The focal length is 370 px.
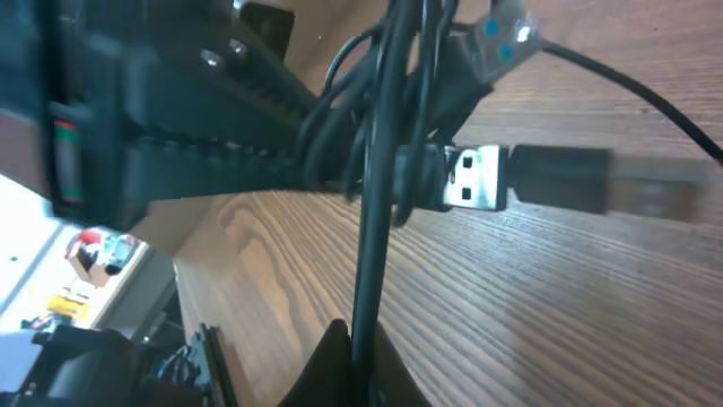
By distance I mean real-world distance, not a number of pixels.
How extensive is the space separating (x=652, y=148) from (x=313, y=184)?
0.193 m

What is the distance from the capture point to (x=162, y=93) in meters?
0.097

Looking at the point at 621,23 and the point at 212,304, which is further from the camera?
the point at 212,304

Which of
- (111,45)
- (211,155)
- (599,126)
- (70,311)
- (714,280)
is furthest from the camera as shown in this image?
(70,311)

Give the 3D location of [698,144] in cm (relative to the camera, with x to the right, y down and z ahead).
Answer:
(17.3, -3.0, 18.4)

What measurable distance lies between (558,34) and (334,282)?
28.5 centimetres

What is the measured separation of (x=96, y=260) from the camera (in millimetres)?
1797

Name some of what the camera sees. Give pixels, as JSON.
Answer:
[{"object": "single cable strand", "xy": [373, 226]}, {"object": "metal USB plug", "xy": [477, 179]}]

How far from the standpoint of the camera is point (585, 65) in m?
0.260

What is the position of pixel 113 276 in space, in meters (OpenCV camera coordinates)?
(-1.228, 0.370, 1.827)

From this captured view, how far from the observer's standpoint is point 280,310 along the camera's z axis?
384 mm

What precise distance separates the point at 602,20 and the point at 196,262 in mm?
675

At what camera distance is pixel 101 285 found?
1.839 meters

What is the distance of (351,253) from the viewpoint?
1.134 feet

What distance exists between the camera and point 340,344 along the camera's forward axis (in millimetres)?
76

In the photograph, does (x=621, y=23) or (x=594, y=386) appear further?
(x=621, y=23)

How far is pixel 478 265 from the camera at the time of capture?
0.788 ft

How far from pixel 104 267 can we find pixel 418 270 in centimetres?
204.3
